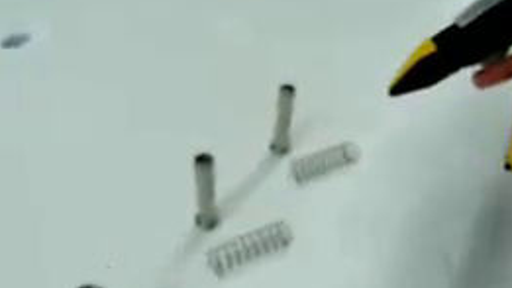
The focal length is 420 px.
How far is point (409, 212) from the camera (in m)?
0.28
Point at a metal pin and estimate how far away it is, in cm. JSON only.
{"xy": [279, 145], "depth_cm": 31.4}
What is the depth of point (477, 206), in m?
0.29
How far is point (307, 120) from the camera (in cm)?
35.1
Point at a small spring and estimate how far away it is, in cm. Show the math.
Location: (267, 240)
Opposite edges: (208, 265), (289, 229)
Span in the image = √((289 − 208)² + (265 − 229)²) = 89 px
Actual span ≈ 5.5 cm
Depth = focal length × actual span / span in the image = 420 × 5.5 / 89 = 26.0 cm
